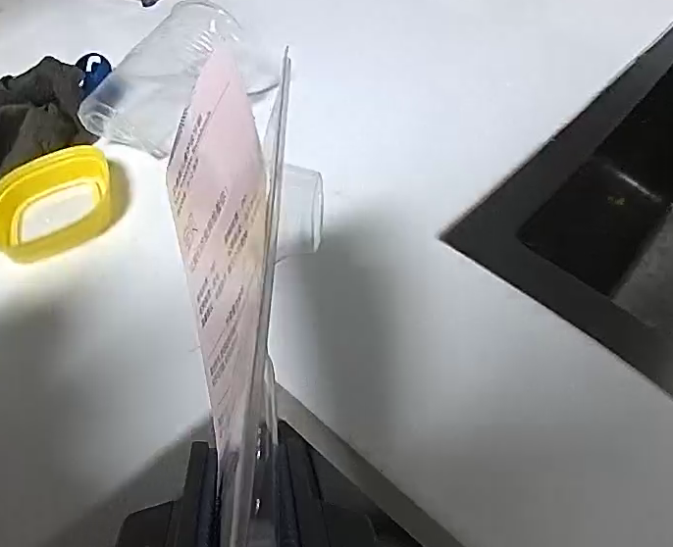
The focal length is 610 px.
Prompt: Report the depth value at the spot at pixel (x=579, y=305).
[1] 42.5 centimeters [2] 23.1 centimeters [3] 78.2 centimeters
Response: 2

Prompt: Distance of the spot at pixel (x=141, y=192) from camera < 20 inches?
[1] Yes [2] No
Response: 1

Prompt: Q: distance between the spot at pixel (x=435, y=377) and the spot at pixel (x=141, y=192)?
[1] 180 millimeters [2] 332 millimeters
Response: 1

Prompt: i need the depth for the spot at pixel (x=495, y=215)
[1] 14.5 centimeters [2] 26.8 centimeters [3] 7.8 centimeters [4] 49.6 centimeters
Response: 2

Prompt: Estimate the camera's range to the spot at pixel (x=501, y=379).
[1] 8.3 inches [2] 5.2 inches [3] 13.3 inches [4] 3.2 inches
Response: 1

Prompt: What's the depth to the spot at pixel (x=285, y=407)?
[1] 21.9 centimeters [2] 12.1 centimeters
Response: 1

